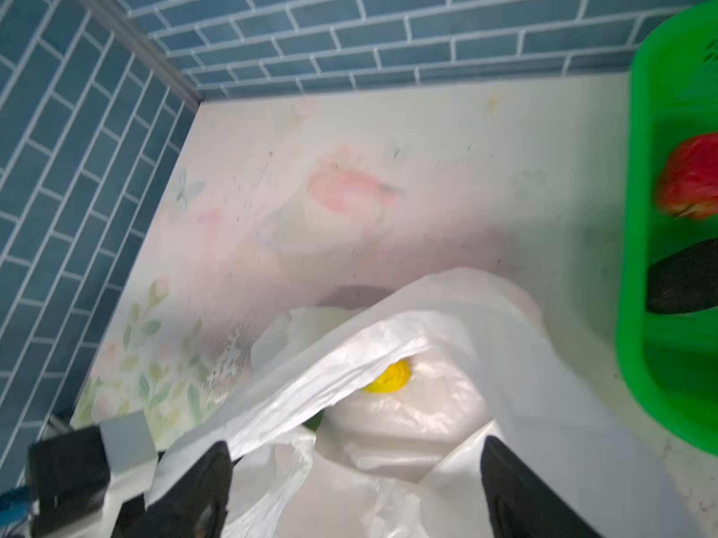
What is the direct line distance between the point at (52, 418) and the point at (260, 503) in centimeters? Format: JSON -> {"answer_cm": 65.7}
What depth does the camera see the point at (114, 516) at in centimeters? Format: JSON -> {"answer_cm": 15.2}
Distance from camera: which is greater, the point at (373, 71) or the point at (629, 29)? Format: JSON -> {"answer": "point at (373, 71)"}
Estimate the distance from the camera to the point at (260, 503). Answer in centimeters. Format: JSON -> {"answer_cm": 22.6}
